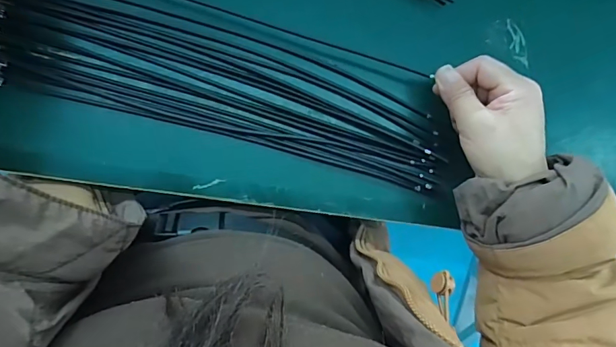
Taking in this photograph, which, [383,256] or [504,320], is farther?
[383,256]

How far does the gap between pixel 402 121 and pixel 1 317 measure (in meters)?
0.311

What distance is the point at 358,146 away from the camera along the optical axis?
365 mm

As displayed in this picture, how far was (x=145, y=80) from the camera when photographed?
346mm

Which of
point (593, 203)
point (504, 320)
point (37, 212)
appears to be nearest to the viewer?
point (37, 212)

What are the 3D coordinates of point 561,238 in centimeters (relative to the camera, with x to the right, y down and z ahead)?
(16.3, 4.2, 26.9)

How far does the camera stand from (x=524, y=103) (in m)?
0.302

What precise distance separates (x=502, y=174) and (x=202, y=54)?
257 mm

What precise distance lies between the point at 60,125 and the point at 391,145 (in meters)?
0.278

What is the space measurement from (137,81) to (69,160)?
0.086 metres

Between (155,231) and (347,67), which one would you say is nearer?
(155,231)

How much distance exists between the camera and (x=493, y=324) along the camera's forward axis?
31.5 centimetres

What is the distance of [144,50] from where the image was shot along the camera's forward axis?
34.5 centimetres

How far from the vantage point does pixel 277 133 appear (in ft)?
1.172

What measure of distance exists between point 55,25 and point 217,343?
12.30 inches

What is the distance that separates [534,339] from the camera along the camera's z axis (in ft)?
0.948

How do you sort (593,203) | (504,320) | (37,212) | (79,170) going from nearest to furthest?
(37,212) < (593,203) < (504,320) < (79,170)

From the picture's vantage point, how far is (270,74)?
35.4 centimetres

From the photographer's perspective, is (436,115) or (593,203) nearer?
(593,203)

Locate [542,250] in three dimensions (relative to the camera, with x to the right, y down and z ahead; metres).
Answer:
(0.156, 0.051, 0.278)

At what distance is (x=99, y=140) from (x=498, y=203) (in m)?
0.313

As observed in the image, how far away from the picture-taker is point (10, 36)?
0.330 meters

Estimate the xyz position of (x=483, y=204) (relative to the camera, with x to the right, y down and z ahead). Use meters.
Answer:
(0.125, 0.022, 0.297)
